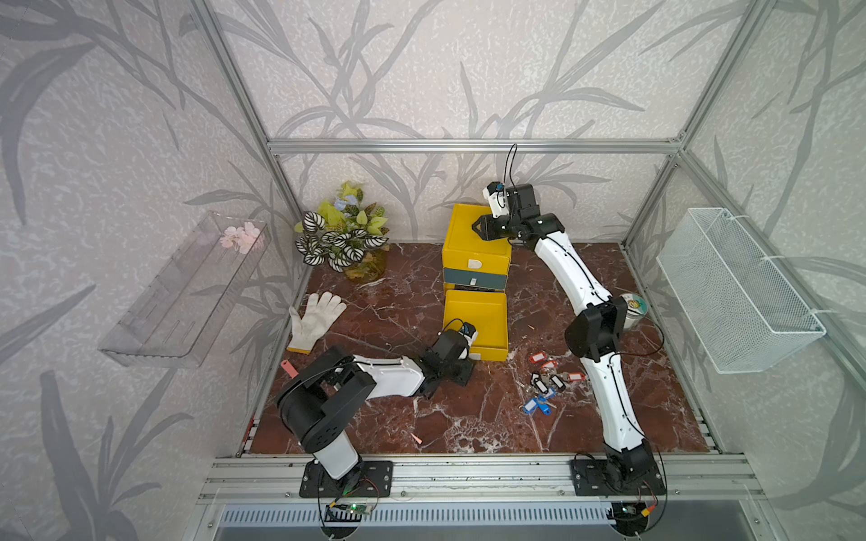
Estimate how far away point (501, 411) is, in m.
0.849
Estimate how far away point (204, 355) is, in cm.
59.8
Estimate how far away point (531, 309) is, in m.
1.049
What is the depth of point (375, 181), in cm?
107.4
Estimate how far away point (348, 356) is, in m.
0.510
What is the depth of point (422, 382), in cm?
65.6
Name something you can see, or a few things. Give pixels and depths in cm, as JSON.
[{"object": "artificial potted plant", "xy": [347, 234], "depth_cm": 88.1}, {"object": "aluminium front rail", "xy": [688, 479], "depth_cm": 76.4}, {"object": "white work glove", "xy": [322, 311], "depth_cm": 103.4}, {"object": "pink artificial flower", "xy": [243, 237], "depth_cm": 78.3}]
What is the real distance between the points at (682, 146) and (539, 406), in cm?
83.4
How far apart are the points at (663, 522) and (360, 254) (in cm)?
94.2
